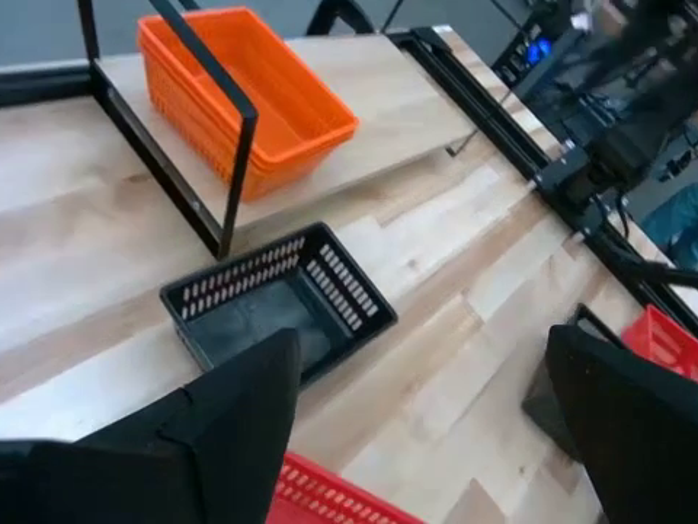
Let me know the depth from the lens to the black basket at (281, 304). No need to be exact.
approx. 42 cm
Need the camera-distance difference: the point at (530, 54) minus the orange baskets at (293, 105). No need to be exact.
approx. 213 cm
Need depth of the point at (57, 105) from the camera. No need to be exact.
approx. 43 cm
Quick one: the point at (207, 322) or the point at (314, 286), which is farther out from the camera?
the point at (314, 286)
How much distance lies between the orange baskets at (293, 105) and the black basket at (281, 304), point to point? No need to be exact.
approx. 18 cm
